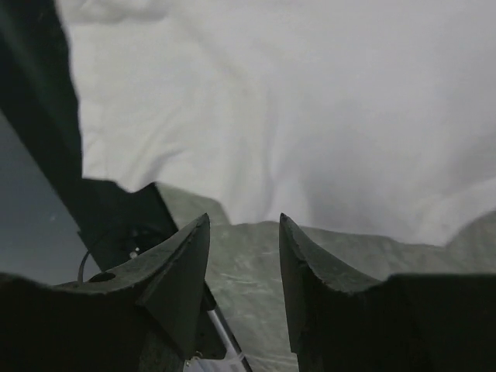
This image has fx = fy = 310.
Prompt: What lateral offset separates the cloth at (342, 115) from the gripper's fingertips? Report lengths in millimeters.
Response: Right: 68 mm.

Prompt: After going 200 mm forward, am I still short of the cloth? Yes or no?
Response: No.

